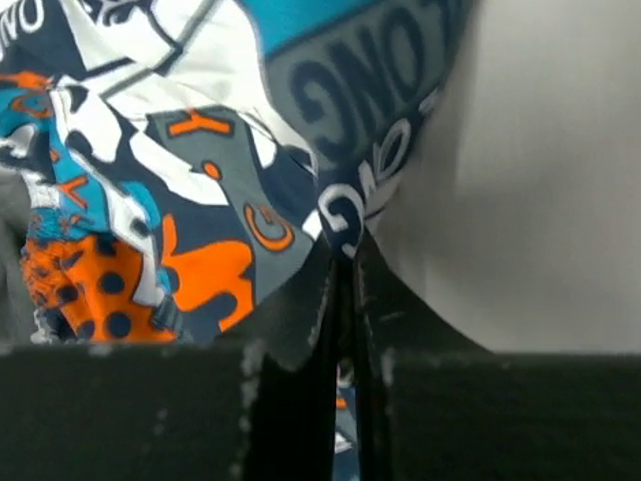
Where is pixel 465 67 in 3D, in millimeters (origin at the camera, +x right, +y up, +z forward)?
(38, 45, 140)

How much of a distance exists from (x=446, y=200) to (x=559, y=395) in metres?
0.12

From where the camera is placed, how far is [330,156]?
0.14m

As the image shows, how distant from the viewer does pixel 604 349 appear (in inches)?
4.95

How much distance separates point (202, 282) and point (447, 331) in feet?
0.44

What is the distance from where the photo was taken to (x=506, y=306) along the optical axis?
0.14 m

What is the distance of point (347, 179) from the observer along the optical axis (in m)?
0.14

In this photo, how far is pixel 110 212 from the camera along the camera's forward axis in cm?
26.0

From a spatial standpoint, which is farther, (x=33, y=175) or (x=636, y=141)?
(x=33, y=175)

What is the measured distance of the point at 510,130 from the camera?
0.13 metres

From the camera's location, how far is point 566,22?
0.387 ft

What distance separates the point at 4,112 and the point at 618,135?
0.822 ft

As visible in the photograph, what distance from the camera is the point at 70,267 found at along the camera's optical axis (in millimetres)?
287

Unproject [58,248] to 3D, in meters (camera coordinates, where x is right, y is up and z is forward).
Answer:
(-0.133, -0.003, 0.295)

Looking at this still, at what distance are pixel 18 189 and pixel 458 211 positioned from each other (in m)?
0.36

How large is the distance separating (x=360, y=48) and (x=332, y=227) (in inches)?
1.73

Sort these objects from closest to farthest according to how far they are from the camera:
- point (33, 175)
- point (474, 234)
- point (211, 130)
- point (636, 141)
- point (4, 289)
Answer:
point (636, 141) → point (474, 234) → point (211, 130) → point (33, 175) → point (4, 289)

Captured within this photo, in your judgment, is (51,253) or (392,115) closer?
(392,115)

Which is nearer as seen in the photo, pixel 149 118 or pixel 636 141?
pixel 636 141

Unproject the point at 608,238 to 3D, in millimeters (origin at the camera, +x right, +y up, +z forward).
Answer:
(64, 1, 120)

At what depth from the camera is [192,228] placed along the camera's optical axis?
0.707ft

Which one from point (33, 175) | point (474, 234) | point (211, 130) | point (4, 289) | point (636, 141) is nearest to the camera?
point (636, 141)

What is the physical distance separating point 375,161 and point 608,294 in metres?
0.06
